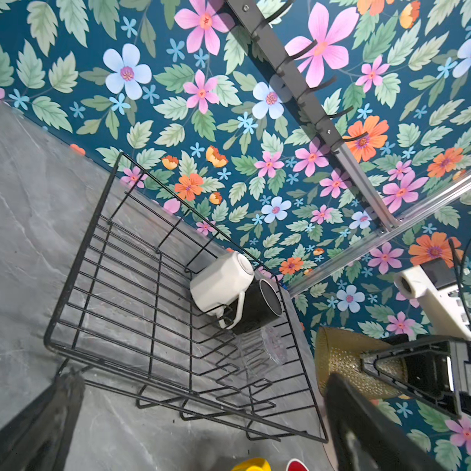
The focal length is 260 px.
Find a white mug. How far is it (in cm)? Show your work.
Position in the image: (219, 285)
Opposite edges: (210, 313), (236, 252)
Apparent size = √((236 − 210)² + (313 − 252)²) = 66 px
Physical size ≈ 11.7 cm
Distance = focal length × physical size / apparent size = 260 × 11.7 / 66 = 46.1 cm
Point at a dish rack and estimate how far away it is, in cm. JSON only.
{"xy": [149, 349], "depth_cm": 41.0}
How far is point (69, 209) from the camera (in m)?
0.453
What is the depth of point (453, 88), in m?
0.590
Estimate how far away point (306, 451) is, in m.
0.548
